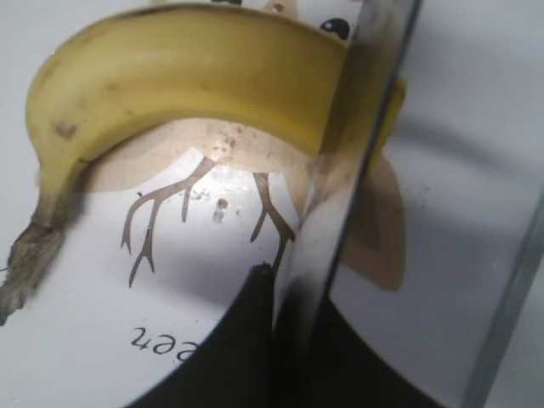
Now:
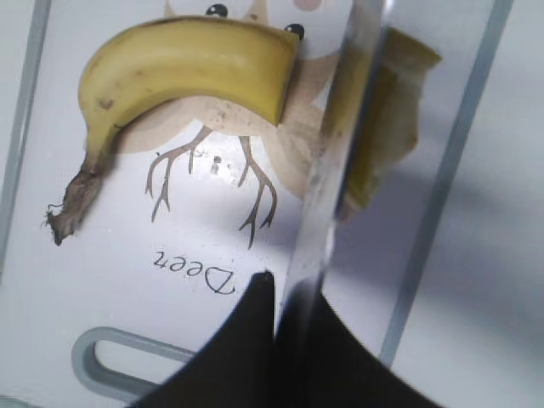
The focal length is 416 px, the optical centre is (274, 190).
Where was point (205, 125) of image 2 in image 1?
[206, 156]
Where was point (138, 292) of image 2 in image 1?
[109, 380]
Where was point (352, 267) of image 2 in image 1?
[401, 350]
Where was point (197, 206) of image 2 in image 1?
[193, 266]
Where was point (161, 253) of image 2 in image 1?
[141, 330]
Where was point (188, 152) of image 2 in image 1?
[181, 193]
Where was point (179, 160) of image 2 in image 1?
[169, 203]
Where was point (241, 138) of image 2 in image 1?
[257, 174]
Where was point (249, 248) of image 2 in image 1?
hidden
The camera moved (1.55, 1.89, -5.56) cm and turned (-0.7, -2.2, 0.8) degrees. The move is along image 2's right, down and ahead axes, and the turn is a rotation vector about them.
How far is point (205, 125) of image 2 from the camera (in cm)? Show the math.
Same point in image 1: (206, 156)
Lens distortion: small
With the camera's turn undone = (206, 156) rotated by (0.7, 2.2, -0.8) degrees = (222, 152)
Shift in y = 152 − 125 = 27 px
Pixels from centre = 152 − 190 = -38 px
Depth = (focal length × move down − pixels from centre × move ahead) ÷ shift = (416 × 1.89 − (-38) × (-5.56)) ÷ 27 = (786.24 − 211.28) ÷ 27 = 574.96 ÷ 27 = 21.3 cm
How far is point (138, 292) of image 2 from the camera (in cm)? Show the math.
Same point in image 1: (109, 380)
Lens distortion: small
With the camera's turn undone = (109, 380) rotated by (0.7, 2.2, -0.8) degrees = (131, 373)
Shift in y = 373 − 292 = 81 px
Pixels from centre = 373 − 190 = 183 px
Depth = (focal length × move down − pixels from centre × move ahead) ÷ shift = (416 × 1.89 − 183 × (-5.56)) ÷ 81 = (786.24 − (-1017.48)) ÷ 81 = 1803.72 ÷ 81 = 22.3 cm
